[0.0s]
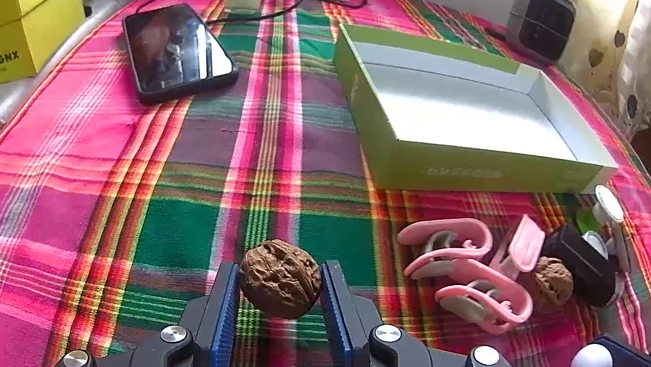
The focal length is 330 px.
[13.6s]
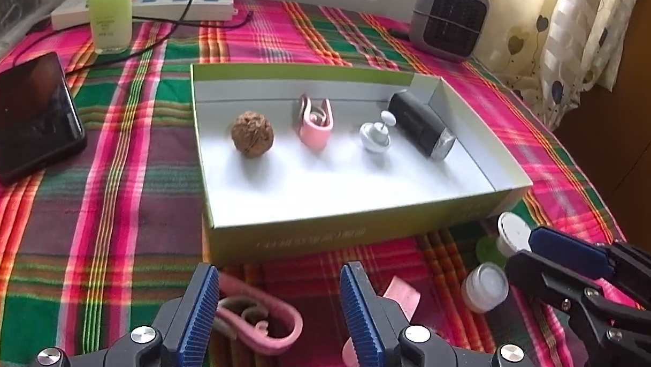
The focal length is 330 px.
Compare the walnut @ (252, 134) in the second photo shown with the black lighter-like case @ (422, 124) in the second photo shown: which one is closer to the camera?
Closer: the walnut
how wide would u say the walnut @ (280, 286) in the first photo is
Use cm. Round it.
Around 3 centimetres, I'd say.
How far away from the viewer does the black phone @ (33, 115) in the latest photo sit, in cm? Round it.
It's roughly 20 centimetres from the lens.
